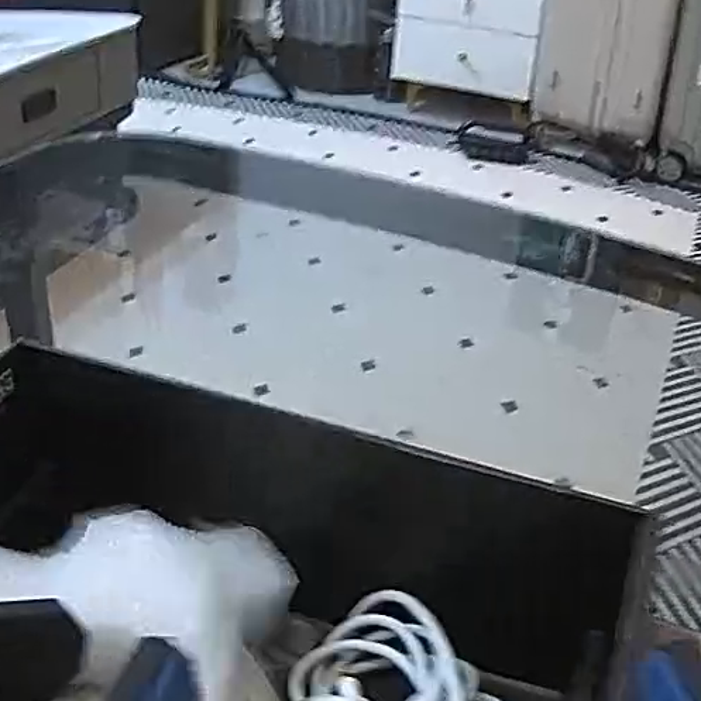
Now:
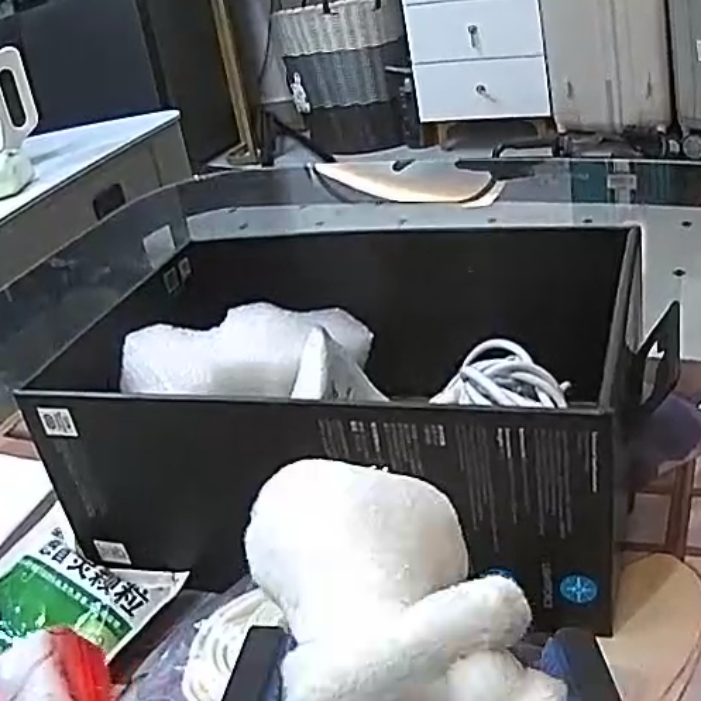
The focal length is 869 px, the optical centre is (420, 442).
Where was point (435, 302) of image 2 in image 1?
[341, 524]
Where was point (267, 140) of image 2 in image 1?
[230, 58]
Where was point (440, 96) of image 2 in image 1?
[419, 55]
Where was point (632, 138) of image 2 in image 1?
[606, 145]
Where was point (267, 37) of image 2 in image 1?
out of view
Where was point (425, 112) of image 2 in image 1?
[399, 67]
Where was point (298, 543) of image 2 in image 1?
out of view
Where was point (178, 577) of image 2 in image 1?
out of view
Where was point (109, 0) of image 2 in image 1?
out of view
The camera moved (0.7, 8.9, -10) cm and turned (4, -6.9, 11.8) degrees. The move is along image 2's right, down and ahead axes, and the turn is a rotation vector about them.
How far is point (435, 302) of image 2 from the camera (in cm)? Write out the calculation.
In image 1: (341, 524)
Lens distortion: small
Corrected for the turn = (341, 524) rotated by (-4, 6.9, -11.8) degrees = (470, 589)
Parallax in y = 589 - 302 = 287 px
Pixels from centre = 589 - 442 = 147 px
Depth = (focal length * move down - pixels from centre * move ahead) / parallax = (869 * 8.9 - 147 * (-10)) / 287 = (7734.1 - (-1470)) / 287 = 9204.1 / 287 = 32.1 cm
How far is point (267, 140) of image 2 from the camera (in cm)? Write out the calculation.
In image 1: (230, 58)
Lens distortion: too large to triangulate
Estimated depth ≈ 250.1 cm
